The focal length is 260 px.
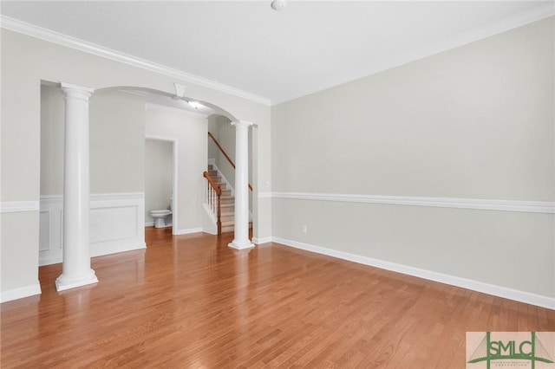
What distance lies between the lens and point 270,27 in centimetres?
273

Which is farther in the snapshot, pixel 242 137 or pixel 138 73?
pixel 242 137

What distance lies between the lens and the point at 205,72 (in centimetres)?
380

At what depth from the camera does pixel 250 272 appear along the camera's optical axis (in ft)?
11.3

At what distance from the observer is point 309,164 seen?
454 cm

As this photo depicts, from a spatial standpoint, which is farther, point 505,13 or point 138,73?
point 138,73

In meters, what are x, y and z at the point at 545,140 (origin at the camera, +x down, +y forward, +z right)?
(-0.41, 2.45, 2.53)

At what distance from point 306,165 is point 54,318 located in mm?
3695

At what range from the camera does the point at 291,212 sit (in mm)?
4859

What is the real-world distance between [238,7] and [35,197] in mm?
2864

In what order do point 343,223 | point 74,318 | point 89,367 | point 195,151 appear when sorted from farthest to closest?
1. point 195,151
2. point 343,223
3. point 74,318
4. point 89,367

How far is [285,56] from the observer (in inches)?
133

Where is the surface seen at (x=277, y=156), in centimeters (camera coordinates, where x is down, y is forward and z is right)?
(-55, 509, 1)

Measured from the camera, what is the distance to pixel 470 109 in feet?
9.39

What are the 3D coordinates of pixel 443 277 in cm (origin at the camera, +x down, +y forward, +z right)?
(109, 305, 195)

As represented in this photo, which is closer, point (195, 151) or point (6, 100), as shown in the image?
point (6, 100)

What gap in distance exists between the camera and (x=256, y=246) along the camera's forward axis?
189 inches

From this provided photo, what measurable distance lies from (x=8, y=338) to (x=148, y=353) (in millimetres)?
1178

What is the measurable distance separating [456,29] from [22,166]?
4.79 metres

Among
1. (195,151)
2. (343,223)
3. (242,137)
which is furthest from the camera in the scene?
(195,151)

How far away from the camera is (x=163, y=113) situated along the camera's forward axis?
561 centimetres

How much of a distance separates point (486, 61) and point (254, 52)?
8.46 feet

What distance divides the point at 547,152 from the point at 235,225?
4213 mm
